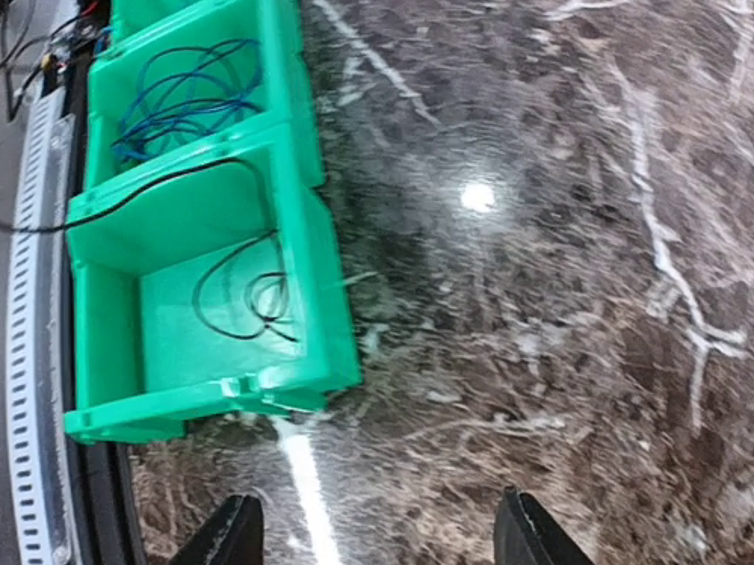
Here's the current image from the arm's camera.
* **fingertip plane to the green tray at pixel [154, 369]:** 0.174 meters
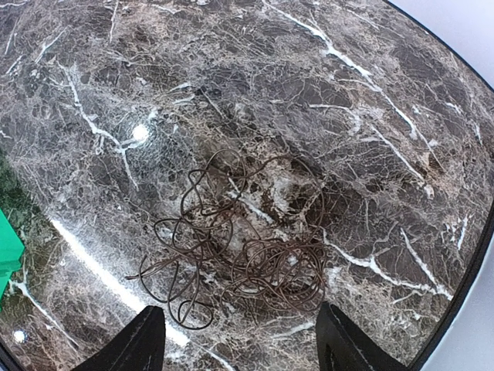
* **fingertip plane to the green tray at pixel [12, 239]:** 0.116 meters
